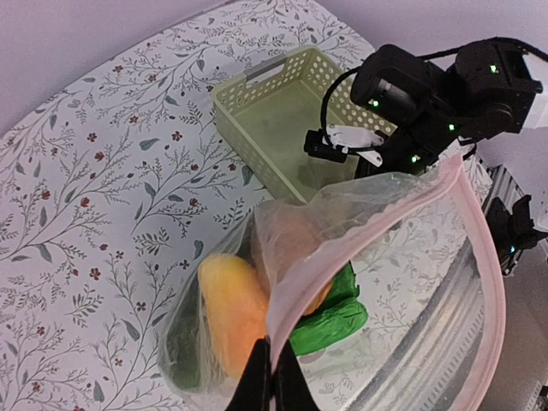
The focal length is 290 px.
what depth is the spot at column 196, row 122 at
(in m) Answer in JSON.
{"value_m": 0.438}
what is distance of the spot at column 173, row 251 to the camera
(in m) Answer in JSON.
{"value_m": 0.374}
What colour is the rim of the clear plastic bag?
Pink
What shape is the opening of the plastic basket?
Rectangular
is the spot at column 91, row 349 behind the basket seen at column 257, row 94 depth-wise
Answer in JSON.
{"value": false}
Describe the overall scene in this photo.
A clear plastic bag with a pink edge lies open on a surface with a floral pattern, holding yellow, orange and green items. Behind it is an empty plastic basket, with a black robotic arm or gripper reaching in from the right. Dark gripper fingers are visible at the bottom edge of the view.
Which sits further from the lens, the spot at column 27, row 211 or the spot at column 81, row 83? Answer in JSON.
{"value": "spot at column 81, row 83"}
